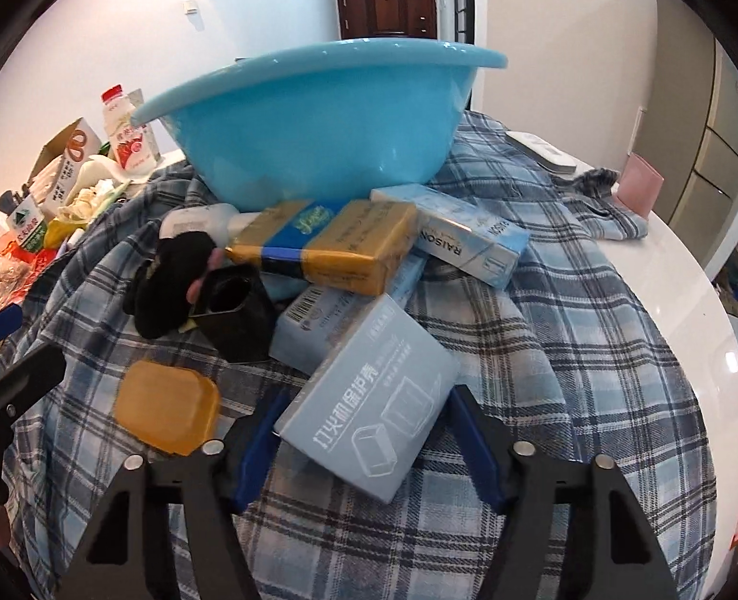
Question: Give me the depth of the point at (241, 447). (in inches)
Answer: 2.9 in

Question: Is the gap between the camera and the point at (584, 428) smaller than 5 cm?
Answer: no

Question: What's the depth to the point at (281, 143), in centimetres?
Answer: 13.5 cm

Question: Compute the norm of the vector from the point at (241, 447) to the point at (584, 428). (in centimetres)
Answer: 14.6 cm

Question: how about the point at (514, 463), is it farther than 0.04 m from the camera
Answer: yes

